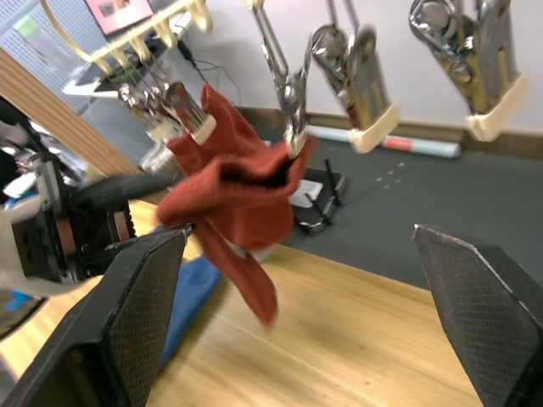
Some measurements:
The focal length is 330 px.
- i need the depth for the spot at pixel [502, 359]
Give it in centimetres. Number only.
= 7
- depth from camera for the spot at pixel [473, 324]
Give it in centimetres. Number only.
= 7
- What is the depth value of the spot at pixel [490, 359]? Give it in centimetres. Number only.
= 7
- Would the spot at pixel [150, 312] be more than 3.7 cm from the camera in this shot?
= yes
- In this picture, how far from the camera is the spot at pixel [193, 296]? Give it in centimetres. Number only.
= 38
